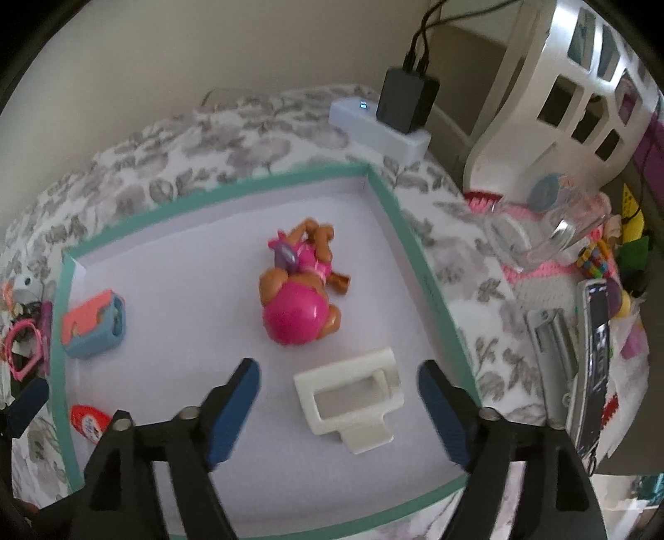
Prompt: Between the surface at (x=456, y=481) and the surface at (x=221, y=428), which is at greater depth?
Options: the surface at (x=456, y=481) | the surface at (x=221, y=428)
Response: the surface at (x=456, y=481)

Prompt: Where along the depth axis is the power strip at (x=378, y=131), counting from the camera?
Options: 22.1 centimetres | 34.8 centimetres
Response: 22.1 centimetres

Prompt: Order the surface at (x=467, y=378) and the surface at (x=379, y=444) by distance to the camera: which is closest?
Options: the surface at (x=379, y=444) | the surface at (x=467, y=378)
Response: the surface at (x=379, y=444)

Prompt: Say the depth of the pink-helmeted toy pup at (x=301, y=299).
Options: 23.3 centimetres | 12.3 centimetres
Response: 12.3 centimetres

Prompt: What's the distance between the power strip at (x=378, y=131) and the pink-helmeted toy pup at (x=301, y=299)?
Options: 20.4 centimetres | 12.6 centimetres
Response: 20.4 centimetres

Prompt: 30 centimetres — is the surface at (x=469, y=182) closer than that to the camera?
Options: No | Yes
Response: Yes

